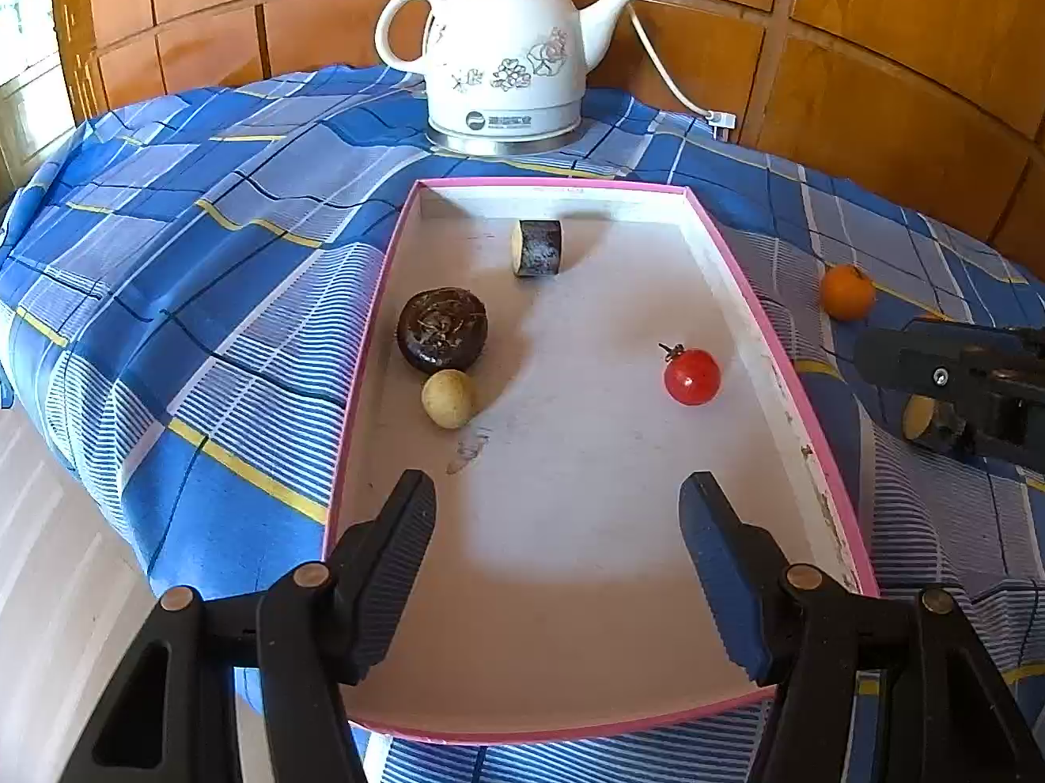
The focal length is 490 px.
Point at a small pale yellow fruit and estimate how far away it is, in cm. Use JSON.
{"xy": [447, 393], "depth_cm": 19.3}
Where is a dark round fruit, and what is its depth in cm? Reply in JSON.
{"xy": [442, 325], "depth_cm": 21.4}
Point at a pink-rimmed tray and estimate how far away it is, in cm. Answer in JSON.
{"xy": [557, 614], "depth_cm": 15.3}
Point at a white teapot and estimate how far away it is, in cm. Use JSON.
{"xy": [509, 58], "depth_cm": 34.4}
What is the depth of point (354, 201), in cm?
33.6
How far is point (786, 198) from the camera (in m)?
0.410
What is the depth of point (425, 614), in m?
0.148
